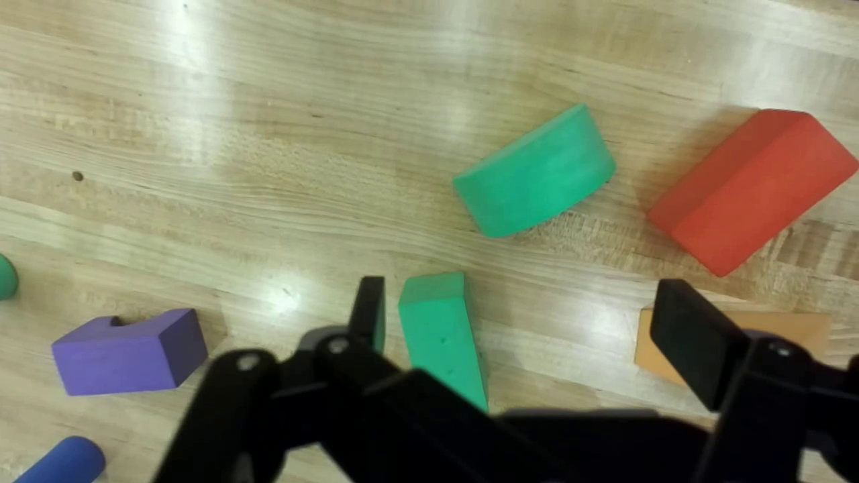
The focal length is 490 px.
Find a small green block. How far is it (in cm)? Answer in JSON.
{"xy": [441, 338], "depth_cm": 26.7}
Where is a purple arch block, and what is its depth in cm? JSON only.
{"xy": [128, 355], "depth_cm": 29.1}
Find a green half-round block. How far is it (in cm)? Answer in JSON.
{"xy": [536, 174], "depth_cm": 23.1}
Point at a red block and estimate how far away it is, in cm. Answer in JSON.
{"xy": [758, 191], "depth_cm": 22.4}
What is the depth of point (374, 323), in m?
0.13
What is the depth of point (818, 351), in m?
0.28
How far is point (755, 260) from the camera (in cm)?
27.3
